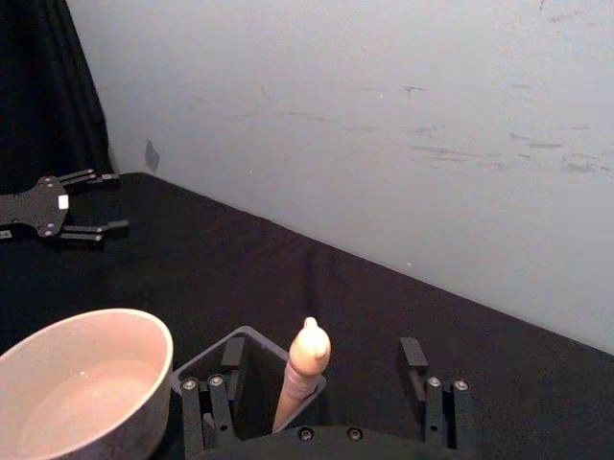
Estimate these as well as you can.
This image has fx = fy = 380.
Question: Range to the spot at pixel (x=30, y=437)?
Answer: 27 cm.

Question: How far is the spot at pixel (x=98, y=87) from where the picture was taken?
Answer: 88 cm.

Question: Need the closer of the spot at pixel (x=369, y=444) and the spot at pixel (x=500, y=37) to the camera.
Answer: The spot at pixel (x=369, y=444).

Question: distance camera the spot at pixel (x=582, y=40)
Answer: 28 cm.

